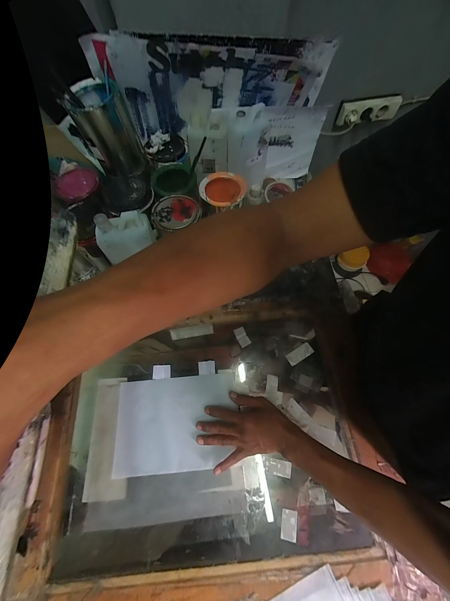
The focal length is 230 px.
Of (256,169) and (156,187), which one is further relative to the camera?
(256,169)

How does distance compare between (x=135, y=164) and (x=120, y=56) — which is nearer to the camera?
(x=120, y=56)

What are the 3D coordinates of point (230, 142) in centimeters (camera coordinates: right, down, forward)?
(1.4, -38.4, 55.0)

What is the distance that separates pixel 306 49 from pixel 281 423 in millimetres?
737

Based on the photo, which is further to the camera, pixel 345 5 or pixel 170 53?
pixel 345 5

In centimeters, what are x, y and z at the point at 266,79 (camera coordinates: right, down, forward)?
(8.9, -47.6, 48.8)

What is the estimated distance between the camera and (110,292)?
0.125 metres

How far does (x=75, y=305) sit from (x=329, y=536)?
1.802 feet

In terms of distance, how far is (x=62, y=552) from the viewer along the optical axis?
1.285 ft

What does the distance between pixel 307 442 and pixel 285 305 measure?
28.3 cm

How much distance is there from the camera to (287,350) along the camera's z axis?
20.45 inches

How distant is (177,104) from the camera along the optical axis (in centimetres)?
53.1

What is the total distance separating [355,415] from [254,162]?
646 millimetres

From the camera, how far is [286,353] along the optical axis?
517 millimetres

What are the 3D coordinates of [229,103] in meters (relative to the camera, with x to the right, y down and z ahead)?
(0.010, -0.465, 0.534)

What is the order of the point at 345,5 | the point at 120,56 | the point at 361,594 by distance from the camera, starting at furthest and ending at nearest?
the point at 345,5 → the point at 120,56 → the point at 361,594

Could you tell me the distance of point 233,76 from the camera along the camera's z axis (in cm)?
48.0

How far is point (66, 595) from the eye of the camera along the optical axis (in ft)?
1.216

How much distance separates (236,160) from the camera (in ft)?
1.934

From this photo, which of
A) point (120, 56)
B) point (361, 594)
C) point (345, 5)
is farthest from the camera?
point (345, 5)

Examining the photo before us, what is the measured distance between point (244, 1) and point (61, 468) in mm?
1008

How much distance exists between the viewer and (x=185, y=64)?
1.478 ft

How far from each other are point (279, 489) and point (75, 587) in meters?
0.373
